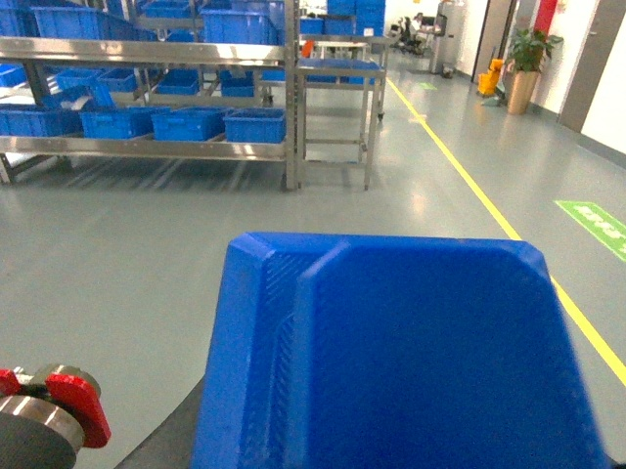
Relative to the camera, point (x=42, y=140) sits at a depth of 2404 millimeters.
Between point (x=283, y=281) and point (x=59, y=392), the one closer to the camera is point (x=283, y=281).
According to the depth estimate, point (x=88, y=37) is 2143 millimeters from the camera.
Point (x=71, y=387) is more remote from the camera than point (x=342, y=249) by 291 millimeters.
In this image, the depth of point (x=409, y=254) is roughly 64 millimeters.
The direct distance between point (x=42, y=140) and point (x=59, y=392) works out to 2640 millimeters.
